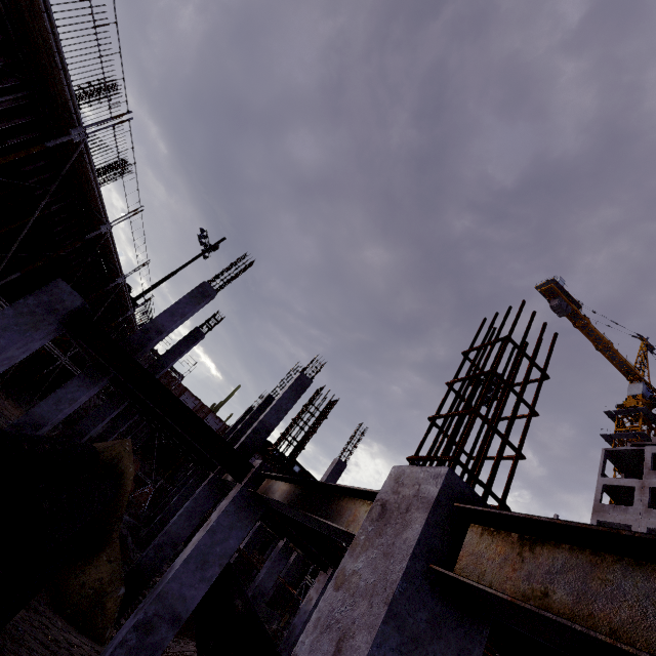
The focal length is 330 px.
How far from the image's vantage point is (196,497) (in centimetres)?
987

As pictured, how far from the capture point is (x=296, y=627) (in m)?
9.97

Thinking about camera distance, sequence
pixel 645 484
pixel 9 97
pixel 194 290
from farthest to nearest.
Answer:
pixel 645 484, pixel 194 290, pixel 9 97

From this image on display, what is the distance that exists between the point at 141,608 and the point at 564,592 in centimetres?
630

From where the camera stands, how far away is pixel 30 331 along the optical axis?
5.50 meters

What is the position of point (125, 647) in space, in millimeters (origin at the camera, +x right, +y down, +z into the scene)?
(-2903, 4578, 4703)

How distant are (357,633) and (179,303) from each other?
1159 cm

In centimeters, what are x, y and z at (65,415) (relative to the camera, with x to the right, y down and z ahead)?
(-770, 257, 961)

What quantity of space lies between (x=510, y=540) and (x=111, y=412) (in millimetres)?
16043

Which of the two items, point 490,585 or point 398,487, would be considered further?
point 398,487

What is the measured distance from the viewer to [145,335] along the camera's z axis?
35.4 ft

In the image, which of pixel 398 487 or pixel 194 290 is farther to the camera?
pixel 194 290

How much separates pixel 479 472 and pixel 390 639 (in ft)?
4.47

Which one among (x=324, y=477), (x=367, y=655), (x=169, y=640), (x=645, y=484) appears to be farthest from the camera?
(x=645, y=484)

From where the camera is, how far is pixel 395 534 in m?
1.95

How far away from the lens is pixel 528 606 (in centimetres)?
127

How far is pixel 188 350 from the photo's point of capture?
1612cm

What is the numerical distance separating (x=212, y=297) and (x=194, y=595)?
9.37 metres

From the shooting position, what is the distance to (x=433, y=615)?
168 centimetres

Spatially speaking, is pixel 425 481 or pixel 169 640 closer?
pixel 425 481

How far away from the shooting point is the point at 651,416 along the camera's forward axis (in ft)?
157

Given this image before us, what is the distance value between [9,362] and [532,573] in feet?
24.9

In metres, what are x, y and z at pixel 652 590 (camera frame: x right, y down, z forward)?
(1.14, 0.93, 1.15)
